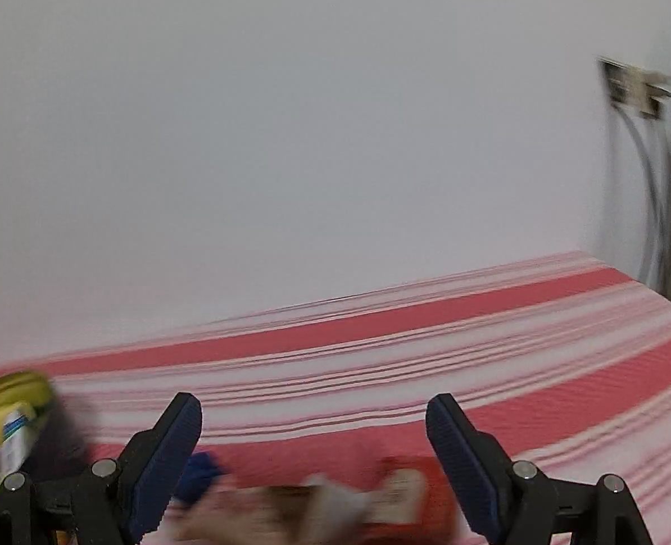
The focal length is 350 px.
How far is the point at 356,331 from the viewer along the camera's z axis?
1.049ft

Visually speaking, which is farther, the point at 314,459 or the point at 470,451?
the point at 314,459

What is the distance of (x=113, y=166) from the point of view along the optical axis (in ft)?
1.083

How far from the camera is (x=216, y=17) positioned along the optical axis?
283 millimetres

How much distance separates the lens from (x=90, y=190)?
33.5 cm

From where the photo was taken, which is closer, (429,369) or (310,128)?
(429,369)

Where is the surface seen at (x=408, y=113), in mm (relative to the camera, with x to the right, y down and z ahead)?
(81, -174, 346)

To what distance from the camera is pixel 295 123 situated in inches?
13.41

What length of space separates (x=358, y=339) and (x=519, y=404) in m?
0.154

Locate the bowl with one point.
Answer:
[11,381]

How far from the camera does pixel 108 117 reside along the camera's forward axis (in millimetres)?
308

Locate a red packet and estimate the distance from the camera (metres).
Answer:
(421, 530), 0.119 metres

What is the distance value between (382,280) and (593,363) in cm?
25.6

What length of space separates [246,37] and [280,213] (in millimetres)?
202

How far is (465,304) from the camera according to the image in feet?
1.076

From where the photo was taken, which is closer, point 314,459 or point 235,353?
point 314,459

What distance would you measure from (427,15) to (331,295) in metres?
0.354

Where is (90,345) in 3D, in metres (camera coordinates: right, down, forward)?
(-0.357, 0.100, 0.409)

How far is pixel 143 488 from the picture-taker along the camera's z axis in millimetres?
60
